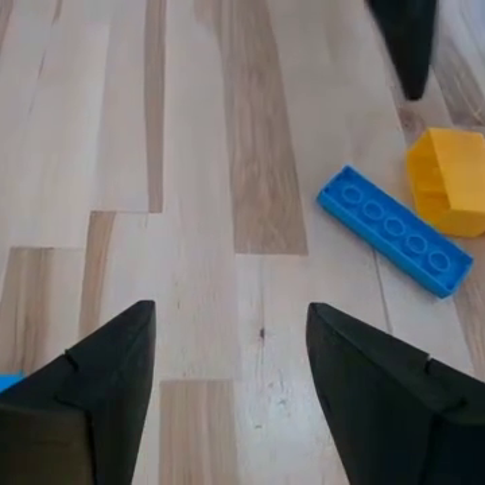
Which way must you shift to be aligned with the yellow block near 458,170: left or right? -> Right
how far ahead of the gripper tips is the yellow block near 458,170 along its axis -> About 17.6 centimeters
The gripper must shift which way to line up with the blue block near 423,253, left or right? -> Right
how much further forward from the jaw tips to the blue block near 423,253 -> About 15.1 centimeters
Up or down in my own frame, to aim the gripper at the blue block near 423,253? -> Down
